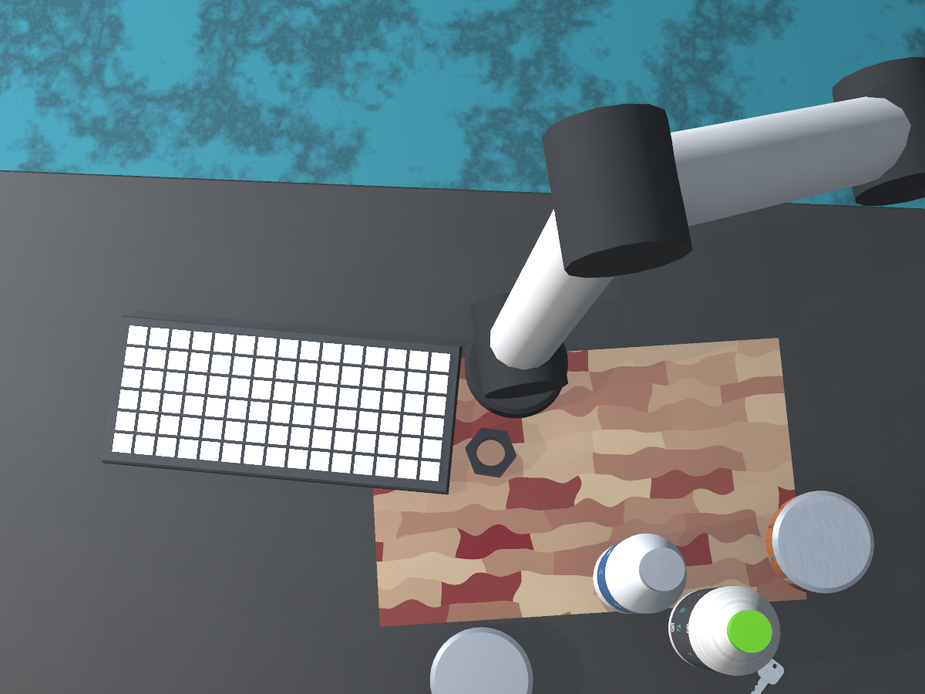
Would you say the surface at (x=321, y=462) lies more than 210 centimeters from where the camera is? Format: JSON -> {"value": false}
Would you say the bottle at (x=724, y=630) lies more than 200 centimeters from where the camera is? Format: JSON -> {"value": false}
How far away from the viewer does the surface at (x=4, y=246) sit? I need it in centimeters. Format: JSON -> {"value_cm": 126.2}
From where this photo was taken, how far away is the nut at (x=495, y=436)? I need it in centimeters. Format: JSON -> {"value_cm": 120.4}
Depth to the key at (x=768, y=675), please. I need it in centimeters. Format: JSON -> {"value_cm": 118.1}
